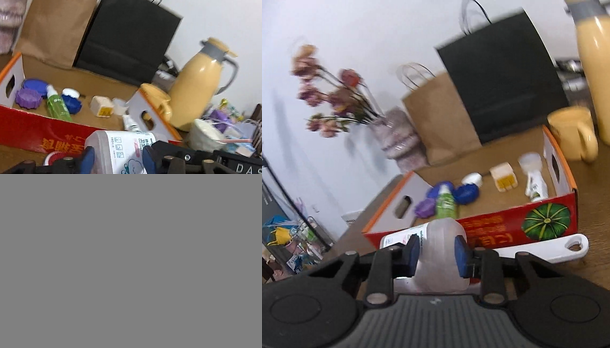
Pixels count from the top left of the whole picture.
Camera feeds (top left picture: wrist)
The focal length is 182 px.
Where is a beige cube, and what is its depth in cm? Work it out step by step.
Pixel: (102, 107)
Edge pixels: (90, 106), (113, 107)
Size in pixels = √((113 − 90)² + (107 − 106)²) = 23 px
True size ≈ 5.5 cm
Distance = focal length × true size ÷ size in pixels = 182 × 5.5 ÷ 23 = 43.5 cm
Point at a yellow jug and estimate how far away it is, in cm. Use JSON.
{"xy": [198, 85], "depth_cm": 50.6}
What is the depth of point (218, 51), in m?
0.48
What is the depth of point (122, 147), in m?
0.14
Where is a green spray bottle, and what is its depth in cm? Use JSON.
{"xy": [57, 104], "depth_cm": 31.3}
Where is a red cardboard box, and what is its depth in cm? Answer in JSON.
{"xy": [23, 129], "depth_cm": 20.9}
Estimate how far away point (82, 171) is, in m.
0.10
